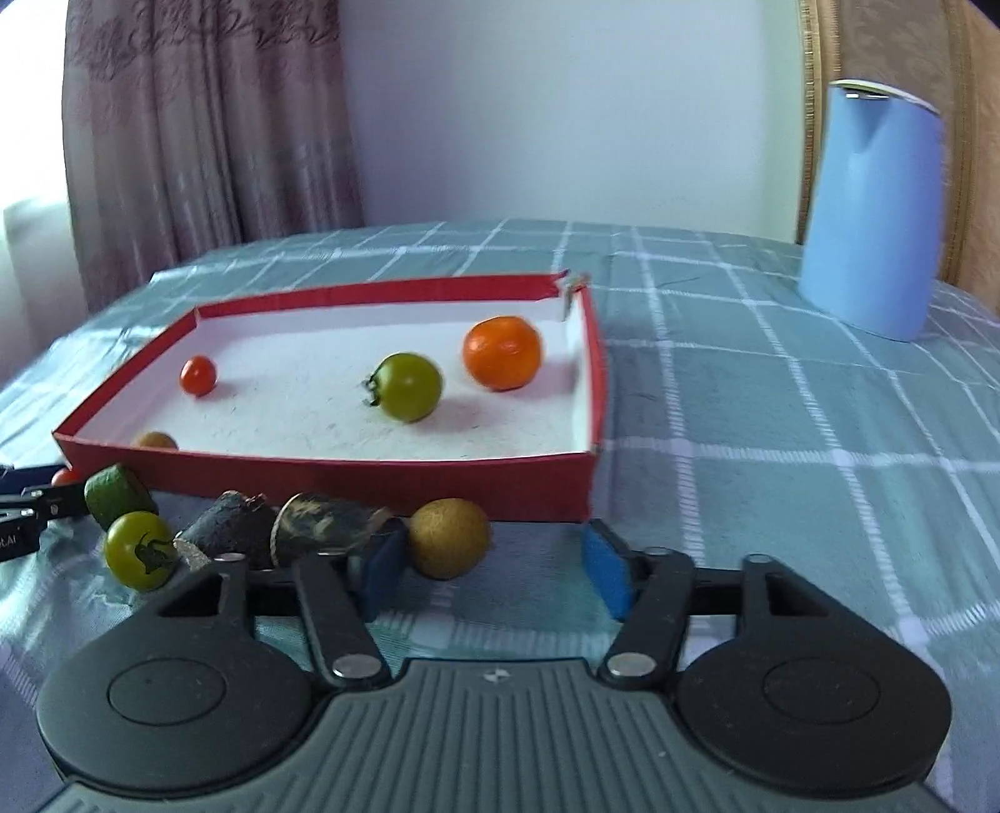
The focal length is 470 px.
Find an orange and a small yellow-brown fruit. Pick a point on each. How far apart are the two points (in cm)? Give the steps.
Orange: pixel (501, 351), depth ~ 24.2 cm
Small yellow-brown fruit: pixel (449, 531), depth ~ 12.9 cm
Offset in the image plane ~ 6.8 cm
Depth offset = 24.2 - 12.9 = 11.3 cm
Total distance = sqrt(offset in the image plane**2 + depth offset**2) = sqrt(6.8**2 + 11.3**2) = 13.2 cm
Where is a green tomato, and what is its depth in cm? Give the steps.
Position in the image: (404, 385)
Opposite edges: (376, 369), (437, 403)
Apparent size = sqrt((437 - 376)**2 + (403 - 369)**2) = 70 px
Real size ~ 3.5 cm
Distance = focal length * real size / apparent size = 470 * 3.5 / 70 = 23.5 cm
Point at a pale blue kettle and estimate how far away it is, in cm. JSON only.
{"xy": [859, 255], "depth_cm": 29.9}
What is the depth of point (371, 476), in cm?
16.8
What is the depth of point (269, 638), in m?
0.12
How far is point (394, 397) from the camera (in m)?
0.22
